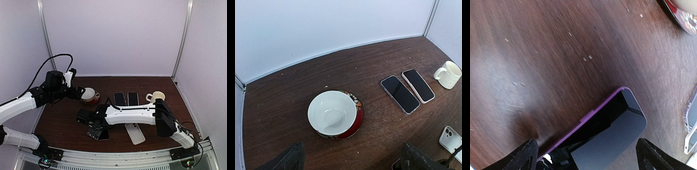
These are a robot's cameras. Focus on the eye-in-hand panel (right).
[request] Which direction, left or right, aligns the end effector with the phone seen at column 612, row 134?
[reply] right
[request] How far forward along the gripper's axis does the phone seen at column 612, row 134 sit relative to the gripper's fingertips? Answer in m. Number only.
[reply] 0.03
